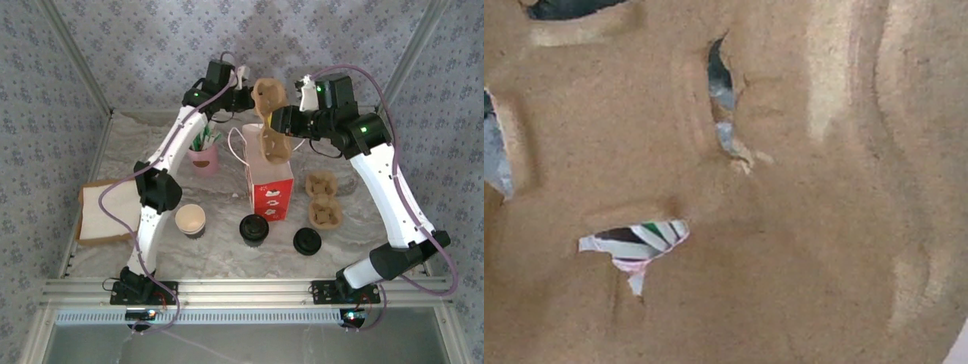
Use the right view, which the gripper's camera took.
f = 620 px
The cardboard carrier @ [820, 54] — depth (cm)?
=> 8.8 cm
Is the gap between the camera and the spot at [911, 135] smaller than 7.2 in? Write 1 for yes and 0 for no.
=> 1
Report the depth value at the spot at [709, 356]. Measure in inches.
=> 3.7 in
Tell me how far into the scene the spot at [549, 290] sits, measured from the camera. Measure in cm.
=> 10.9 cm
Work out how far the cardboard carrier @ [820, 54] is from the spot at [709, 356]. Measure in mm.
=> 47 mm
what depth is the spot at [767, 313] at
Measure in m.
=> 0.099 m
